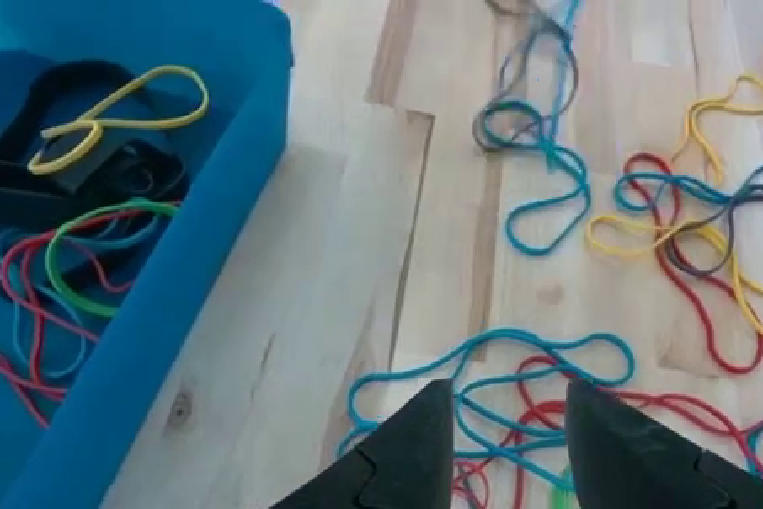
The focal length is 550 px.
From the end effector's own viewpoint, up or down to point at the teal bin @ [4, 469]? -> Down.
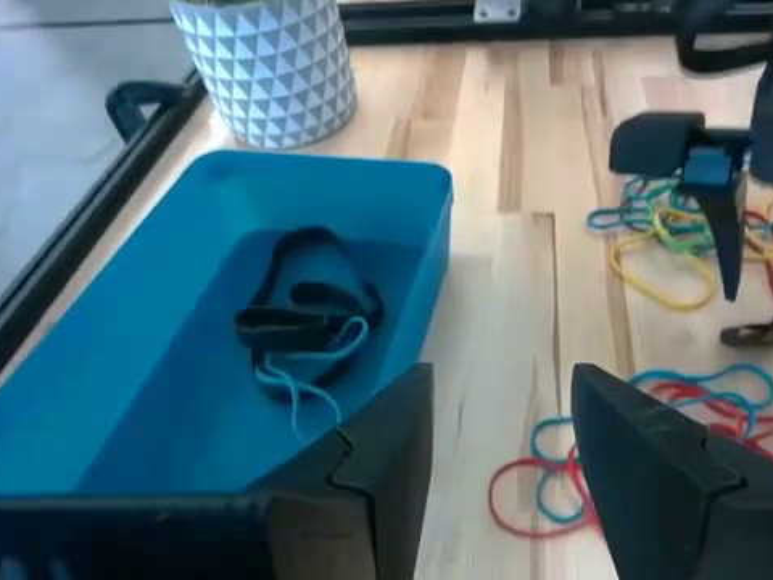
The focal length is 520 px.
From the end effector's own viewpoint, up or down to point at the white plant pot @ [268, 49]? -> Up.
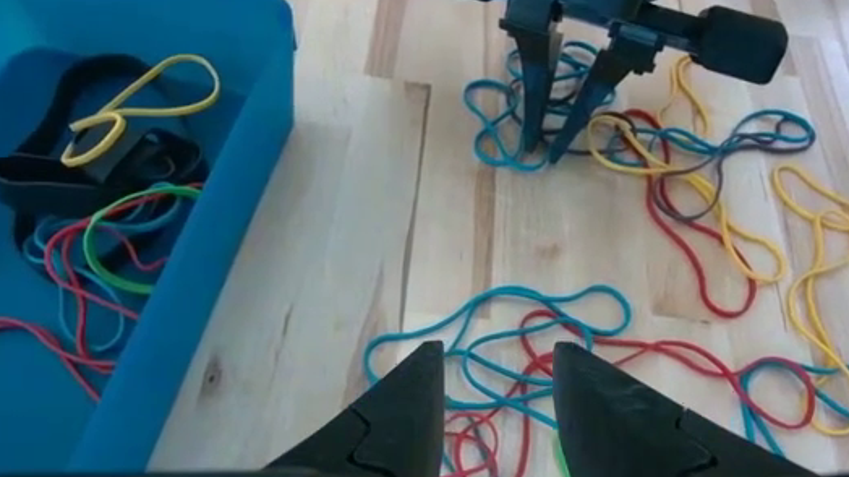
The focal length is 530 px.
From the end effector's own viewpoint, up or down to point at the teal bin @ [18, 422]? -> Down.
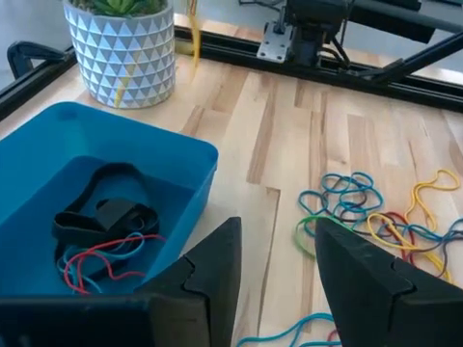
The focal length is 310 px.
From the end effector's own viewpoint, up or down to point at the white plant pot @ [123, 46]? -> Up.
